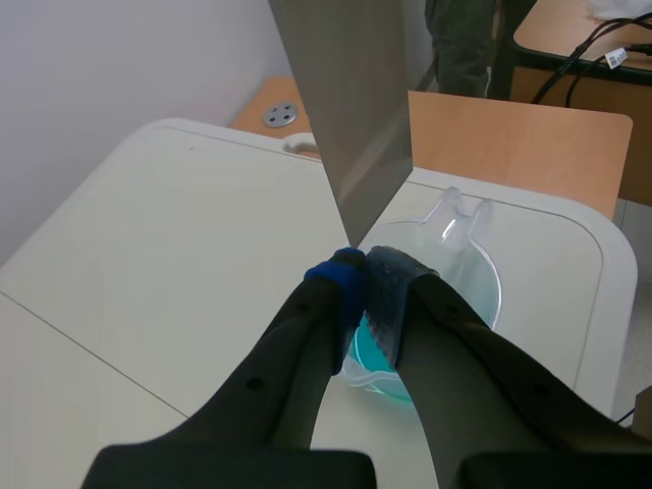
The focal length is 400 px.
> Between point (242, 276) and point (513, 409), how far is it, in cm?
The distance from point (513, 409) to point (242, 276) is 30.3cm.
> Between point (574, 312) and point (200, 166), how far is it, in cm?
The distance from point (200, 166) to point (574, 312) is 38.1cm.
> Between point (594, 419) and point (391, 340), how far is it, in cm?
The distance from point (391, 340) to point (594, 419) is 5.7cm.
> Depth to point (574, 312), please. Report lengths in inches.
Point (574, 312) sits 10.5in from the camera.
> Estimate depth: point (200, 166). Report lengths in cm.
From the lens, point (200, 166) is about 44.5cm away.
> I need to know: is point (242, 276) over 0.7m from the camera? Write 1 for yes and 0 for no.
0
